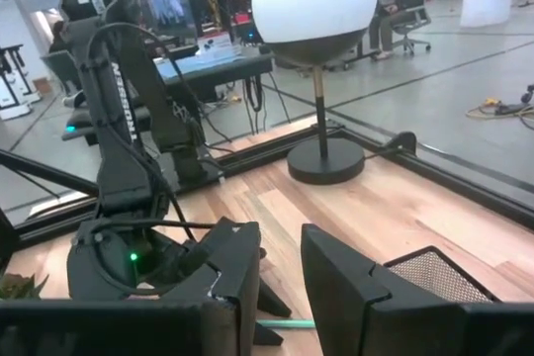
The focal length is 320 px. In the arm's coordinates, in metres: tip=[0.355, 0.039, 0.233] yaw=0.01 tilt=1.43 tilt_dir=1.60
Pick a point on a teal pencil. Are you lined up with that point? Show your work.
Teal pencil: at (274, 324)
Spot straight below the gripper: below the picture
Gap right in the picture ≈ -0.023 m
Gap up in the picture ≈ 0.152 m
Picture right, in the arm's axes = (cos(yaw), sin(yaw)) = (cos(0.01), sin(0.01)) = (1.000, 0.010)
Picture up, in the arm's axes = (-sin(yaw), cos(yaw)) = (-0.010, 1.000)
Move = gap right · picture right + gap up · picture up = -0.023 · (1.000, 0.010) + 0.152 · (-0.010, 1.000) = (-0.025, 0.152) m
New position = tip + move = (0.355, 0.039) + (-0.025, 0.152) = (0.330, 0.191) m
Distance to move = √((-0.025)² + 0.152²) = 0.154 m
Lined up (within 0.02 m)? 0.154 ≥ 0.02, so no
